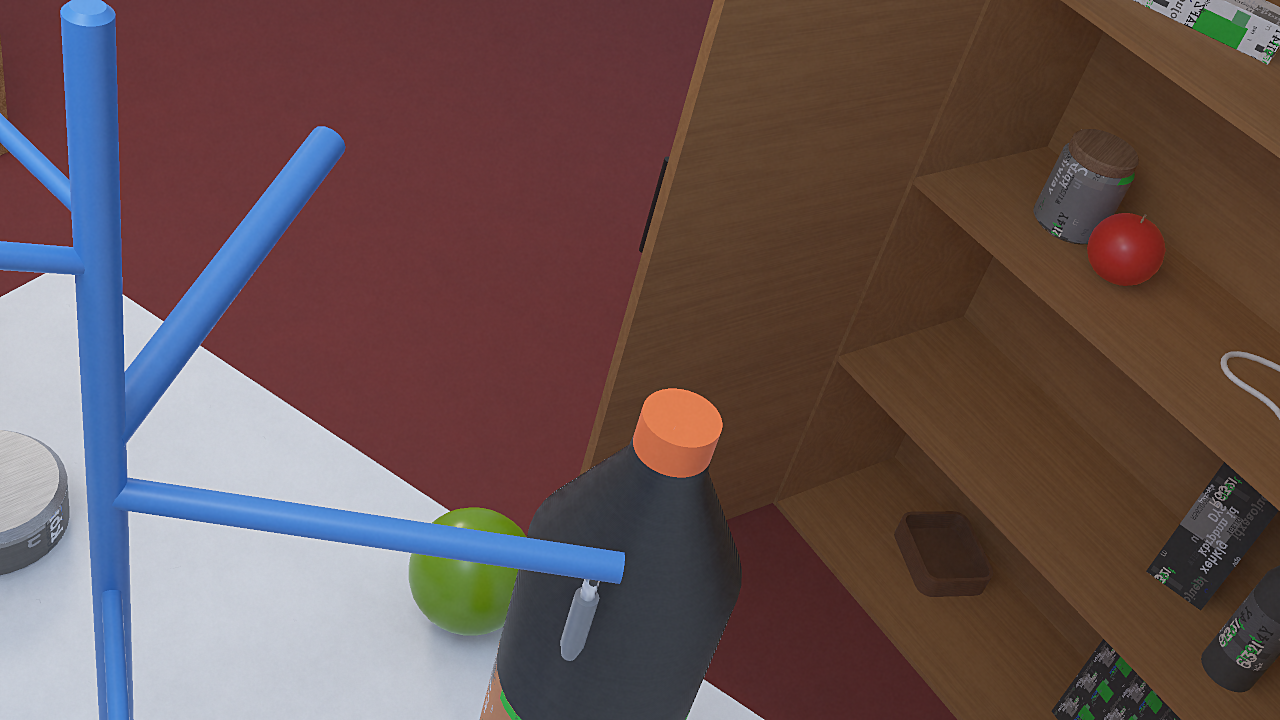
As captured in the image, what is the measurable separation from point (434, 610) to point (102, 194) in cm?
42.9

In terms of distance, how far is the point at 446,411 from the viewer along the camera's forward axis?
1980 mm

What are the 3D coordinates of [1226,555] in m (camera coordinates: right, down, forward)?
(0.645, 0.215, 1.553)

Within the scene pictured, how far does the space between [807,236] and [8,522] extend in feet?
3.312

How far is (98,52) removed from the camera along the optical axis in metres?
0.350

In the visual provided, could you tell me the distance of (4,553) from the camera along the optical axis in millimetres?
748

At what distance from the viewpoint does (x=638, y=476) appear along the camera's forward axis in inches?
20.42

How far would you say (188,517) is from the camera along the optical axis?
1.521 feet

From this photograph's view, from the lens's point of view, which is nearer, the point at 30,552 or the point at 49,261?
the point at 49,261

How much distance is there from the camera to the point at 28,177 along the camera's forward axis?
2149mm

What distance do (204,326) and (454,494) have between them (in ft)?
4.640

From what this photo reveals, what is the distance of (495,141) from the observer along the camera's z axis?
2498 mm

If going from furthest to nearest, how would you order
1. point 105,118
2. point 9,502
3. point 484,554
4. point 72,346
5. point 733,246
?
1. point 733,246
2. point 72,346
3. point 9,502
4. point 484,554
5. point 105,118

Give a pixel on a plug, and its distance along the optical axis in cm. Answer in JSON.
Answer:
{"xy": [579, 620], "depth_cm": 50.3}

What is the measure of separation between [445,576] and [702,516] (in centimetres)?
26.8

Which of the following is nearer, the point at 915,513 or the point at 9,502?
the point at 9,502

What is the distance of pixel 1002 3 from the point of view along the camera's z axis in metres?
1.484

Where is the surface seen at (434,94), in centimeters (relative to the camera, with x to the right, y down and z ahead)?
(-37.3, -48.2, 256.5)
